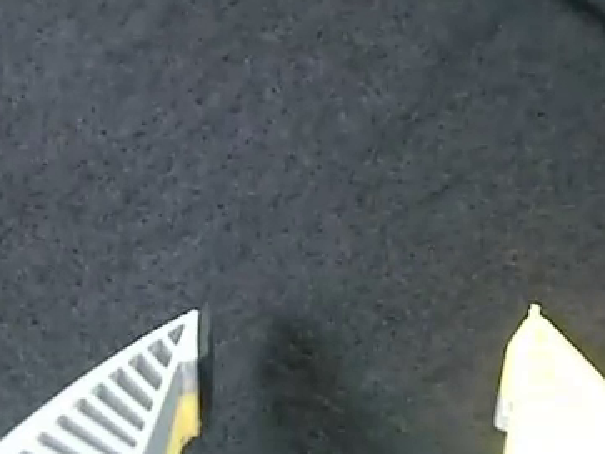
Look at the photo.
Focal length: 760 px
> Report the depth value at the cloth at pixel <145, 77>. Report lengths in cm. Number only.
14.3
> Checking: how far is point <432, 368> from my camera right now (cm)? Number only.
13.2
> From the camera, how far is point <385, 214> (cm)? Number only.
13.4
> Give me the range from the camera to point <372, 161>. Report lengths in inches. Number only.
5.3
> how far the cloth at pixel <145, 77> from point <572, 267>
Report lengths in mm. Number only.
83
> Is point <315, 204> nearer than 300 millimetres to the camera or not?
yes
